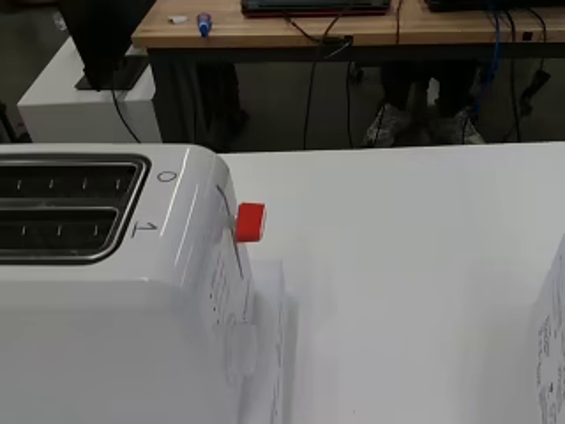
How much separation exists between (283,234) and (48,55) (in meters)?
2.397

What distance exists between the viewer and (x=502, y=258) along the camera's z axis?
0.564m

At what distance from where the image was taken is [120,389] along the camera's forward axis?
363mm

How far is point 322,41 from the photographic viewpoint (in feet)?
3.729

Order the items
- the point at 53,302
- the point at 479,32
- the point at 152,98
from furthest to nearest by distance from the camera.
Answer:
1. the point at 152,98
2. the point at 479,32
3. the point at 53,302

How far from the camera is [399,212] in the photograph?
0.629 m

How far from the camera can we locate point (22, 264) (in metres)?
0.324

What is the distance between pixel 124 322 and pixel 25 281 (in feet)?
0.201

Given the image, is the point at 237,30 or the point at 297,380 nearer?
the point at 297,380

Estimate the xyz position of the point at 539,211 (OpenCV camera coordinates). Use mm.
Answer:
(288, -1, 611)

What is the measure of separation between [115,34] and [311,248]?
3.395 feet

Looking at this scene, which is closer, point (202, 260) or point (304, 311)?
point (202, 260)

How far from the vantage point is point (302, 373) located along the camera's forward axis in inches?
19.04

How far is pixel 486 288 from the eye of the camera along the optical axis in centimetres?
53.7

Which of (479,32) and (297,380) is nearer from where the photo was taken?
(297,380)

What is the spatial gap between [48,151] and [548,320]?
1.375ft

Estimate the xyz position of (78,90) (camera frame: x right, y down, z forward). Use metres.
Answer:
(-0.564, -0.331, 1.476)

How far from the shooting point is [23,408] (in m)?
0.384

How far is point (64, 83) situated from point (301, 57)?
731 mm

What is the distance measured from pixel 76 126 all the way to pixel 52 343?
1272mm

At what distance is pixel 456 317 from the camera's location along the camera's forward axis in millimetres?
513

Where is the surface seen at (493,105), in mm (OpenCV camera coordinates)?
(777, -400, 2015)

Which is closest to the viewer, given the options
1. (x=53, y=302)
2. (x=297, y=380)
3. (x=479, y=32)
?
(x=53, y=302)
